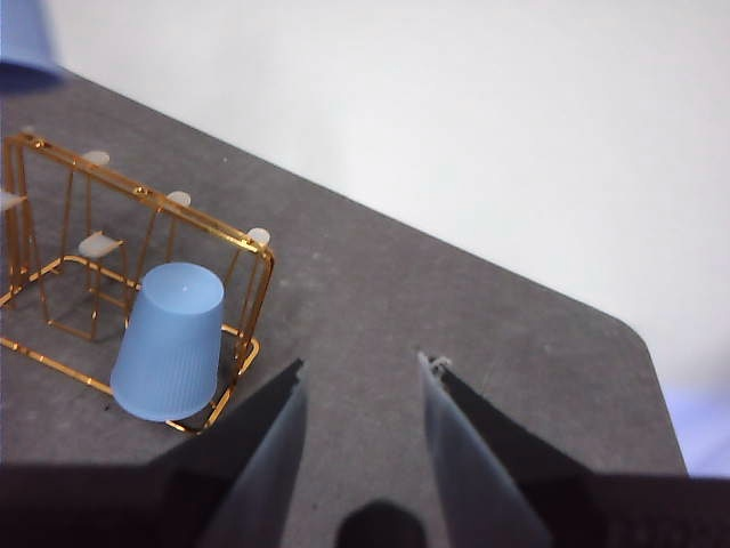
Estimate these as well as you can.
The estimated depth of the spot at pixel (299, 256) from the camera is 68.9 centimetres.
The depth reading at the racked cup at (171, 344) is 36.3 centimetres.
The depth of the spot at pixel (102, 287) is 53.0 centimetres.
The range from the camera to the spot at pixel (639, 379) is 76.4 centimetres.
